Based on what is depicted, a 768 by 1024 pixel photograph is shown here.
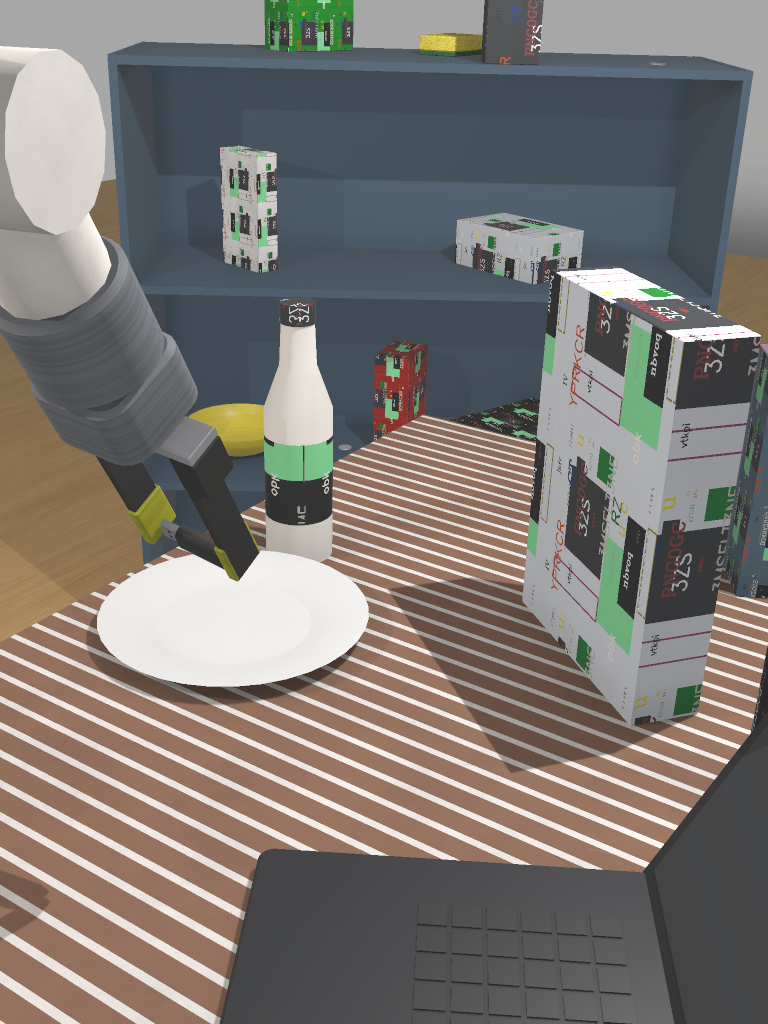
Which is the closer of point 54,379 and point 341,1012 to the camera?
point 54,379

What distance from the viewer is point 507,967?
60.8cm

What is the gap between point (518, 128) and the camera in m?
1.906

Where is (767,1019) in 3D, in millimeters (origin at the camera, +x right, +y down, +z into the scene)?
(169, 224, 512)

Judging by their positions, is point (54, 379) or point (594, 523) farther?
point (594, 523)

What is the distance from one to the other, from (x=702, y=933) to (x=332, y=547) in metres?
0.551

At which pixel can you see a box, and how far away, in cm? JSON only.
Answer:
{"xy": [635, 483], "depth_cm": 78.0}

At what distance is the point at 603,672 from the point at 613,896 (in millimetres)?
224

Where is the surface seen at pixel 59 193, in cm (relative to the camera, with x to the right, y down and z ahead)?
(-11.9, -11.7, 42.7)

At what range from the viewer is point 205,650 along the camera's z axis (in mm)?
895

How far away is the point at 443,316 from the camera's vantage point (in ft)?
6.689

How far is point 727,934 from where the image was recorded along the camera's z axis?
569mm

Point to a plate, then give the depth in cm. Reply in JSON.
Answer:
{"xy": [232, 620], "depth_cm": 93.6}

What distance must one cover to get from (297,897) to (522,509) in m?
0.577

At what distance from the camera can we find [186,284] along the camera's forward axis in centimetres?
173.9

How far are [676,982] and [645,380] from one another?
0.363 m

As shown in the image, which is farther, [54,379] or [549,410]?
[549,410]

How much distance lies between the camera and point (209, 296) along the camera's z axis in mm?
2017

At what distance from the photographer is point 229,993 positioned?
589 mm
